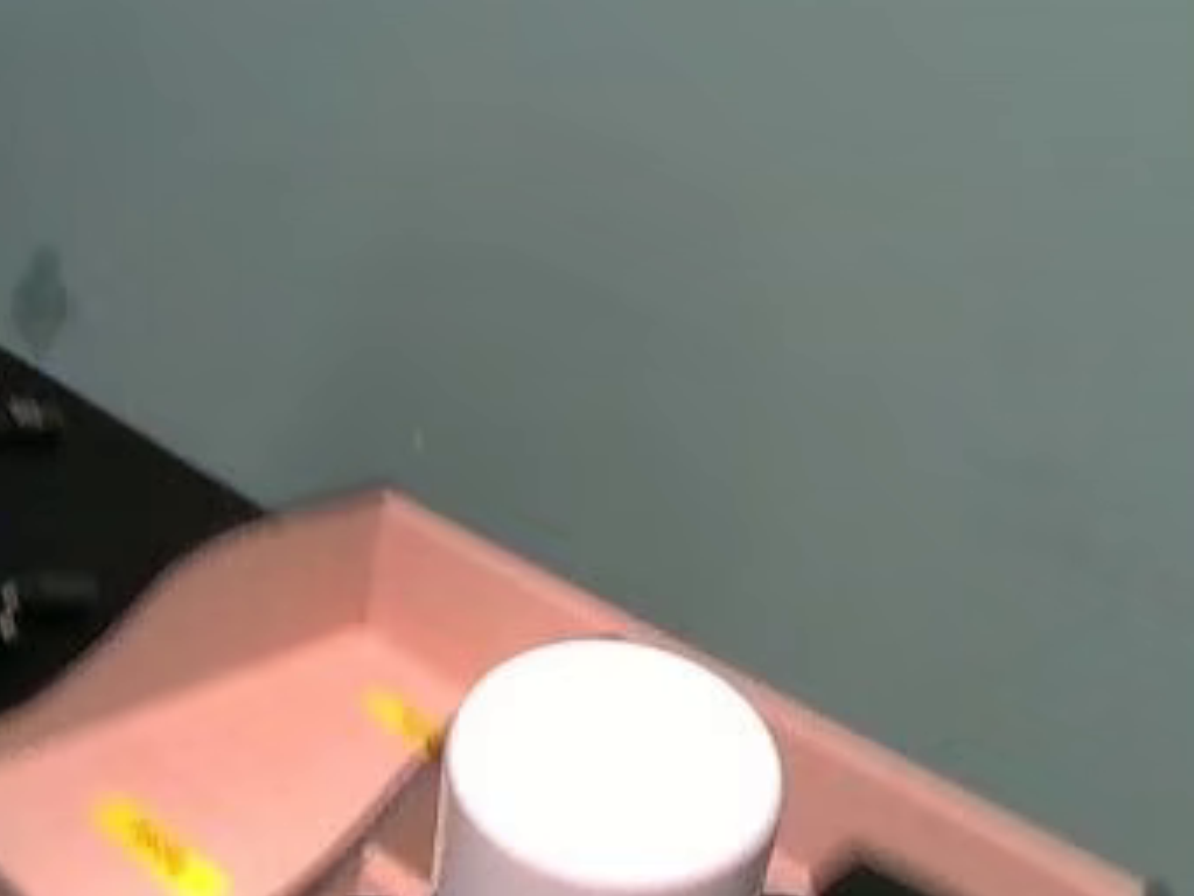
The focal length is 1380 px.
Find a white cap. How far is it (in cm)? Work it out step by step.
Position in the image: (611, 771)
Opposite edges: (442, 828), (768, 844)
Size in pixels = sqrt((768 - 442)^2 + (844 - 828)^2) = 326 px
Physical size: about 3.1 cm
Distance = focal length * physical size / size in pixels = 1380 * 3.1 / 326 = 13.1 cm
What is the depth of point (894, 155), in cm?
50.7
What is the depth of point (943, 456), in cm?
51.9
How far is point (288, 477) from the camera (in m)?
0.767
